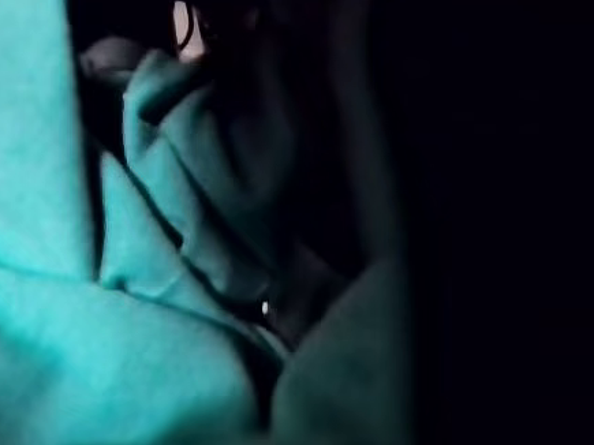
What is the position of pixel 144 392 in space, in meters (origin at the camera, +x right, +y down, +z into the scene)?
(-0.026, 0.029, 0.071)

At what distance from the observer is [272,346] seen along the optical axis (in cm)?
7.7

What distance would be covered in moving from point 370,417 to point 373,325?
14 mm

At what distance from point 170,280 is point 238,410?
0.025 m

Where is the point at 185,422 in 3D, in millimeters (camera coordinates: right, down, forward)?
(-19, 33, 69)

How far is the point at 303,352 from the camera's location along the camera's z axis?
66 millimetres

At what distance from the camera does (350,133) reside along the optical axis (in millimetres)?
61

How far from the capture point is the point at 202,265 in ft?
0.248

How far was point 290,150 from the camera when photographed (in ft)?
0.240

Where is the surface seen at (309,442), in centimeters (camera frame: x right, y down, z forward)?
(0.2, 3.4, 6.5)

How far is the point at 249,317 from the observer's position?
0.079 meters

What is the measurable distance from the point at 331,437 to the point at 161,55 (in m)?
0.073

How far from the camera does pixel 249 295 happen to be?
0.256 ft

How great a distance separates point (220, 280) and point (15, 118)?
51 mm

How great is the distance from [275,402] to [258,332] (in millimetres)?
13

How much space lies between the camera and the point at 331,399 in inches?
2.52

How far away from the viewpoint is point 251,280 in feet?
0.255
